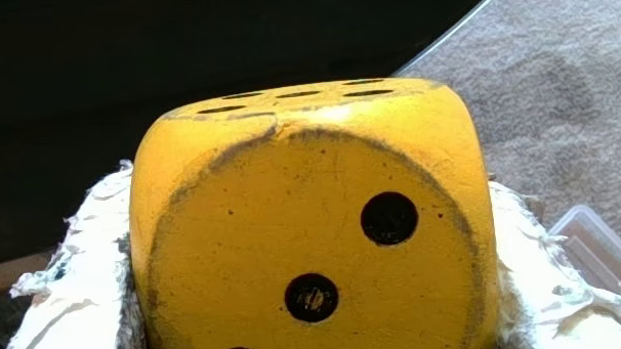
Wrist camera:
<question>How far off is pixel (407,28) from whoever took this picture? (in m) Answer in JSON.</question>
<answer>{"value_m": 0.322}</answer>
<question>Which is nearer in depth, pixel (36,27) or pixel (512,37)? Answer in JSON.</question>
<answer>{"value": "pixel (36,27)"}</answer>
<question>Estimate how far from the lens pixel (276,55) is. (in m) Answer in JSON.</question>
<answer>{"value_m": 0.310}</answer>
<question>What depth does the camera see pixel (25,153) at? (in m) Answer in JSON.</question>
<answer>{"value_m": 0.289}</answer>
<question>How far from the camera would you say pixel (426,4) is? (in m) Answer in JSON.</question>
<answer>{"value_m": 0.326}</answer>
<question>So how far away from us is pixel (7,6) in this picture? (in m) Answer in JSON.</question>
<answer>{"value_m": 0.300}</answer>
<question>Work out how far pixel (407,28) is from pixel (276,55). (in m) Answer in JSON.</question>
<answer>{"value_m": 0.063}</answer>
